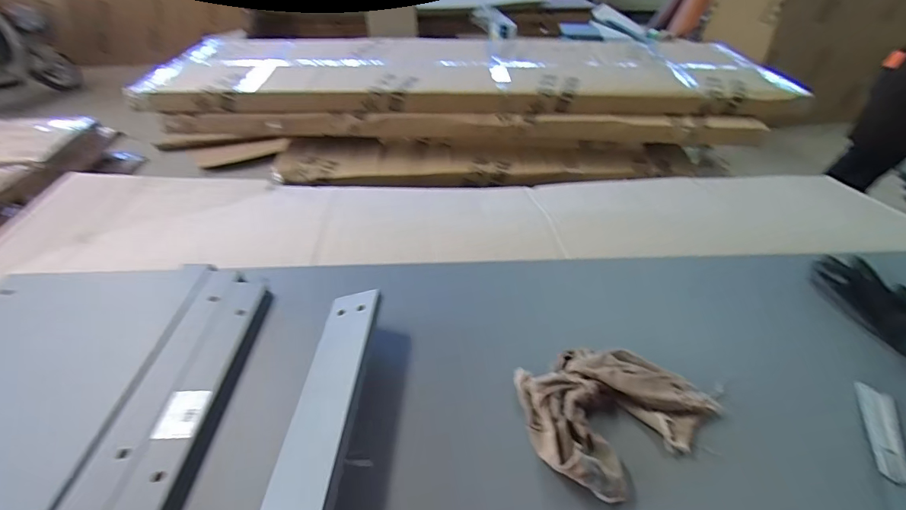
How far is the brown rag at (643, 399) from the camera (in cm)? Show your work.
Endpoints: (520, 405), (721, 406)
Physical span ≈ 24.0 cm
Span in the image = √((721 − 520)² + (406 − 405)²) = 201 px
Focal length ≈ 440 px
Distance = focal length × physical span / span in the image = 440 × 24.0 / 201 = 52.5 cm
